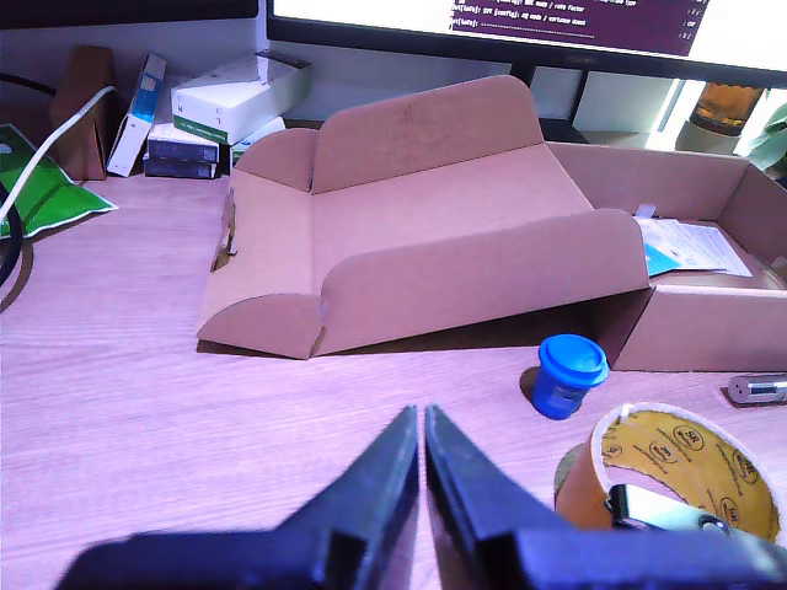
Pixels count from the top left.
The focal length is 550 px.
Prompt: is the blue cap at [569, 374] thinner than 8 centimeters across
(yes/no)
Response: yes

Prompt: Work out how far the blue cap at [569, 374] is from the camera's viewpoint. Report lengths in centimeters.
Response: 29.5 centimeters

